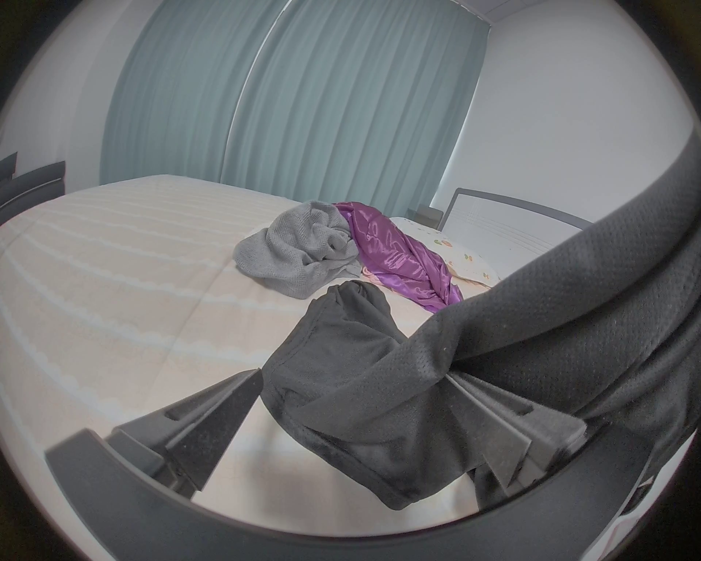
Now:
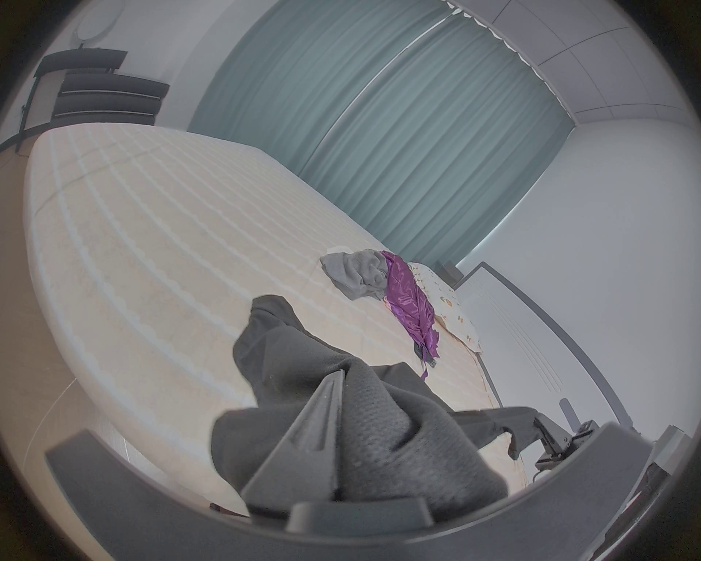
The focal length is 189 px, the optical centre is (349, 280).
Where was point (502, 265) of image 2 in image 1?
[480, 182]
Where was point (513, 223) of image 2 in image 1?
[472, 137]
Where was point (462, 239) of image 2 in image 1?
[425, 174]
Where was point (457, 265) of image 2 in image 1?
[431, 204]
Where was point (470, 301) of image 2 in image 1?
[465, 234]
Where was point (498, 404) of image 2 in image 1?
hidden
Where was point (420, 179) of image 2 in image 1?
[353, 128]
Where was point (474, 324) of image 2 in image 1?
[481, 257]
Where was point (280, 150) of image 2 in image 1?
[191, 167]
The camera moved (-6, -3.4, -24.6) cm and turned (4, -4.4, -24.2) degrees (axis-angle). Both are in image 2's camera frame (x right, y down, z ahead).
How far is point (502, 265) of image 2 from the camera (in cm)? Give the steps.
In image 1: (480, 182)
Lens distortion: too large to triangulate
Depth by eye ≈ 117.3 cm
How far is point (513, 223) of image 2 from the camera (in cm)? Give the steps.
In image 1: (472, 137)
Lens distortion: too large to triangulate
Depth by eye ≈ 127.5 cm
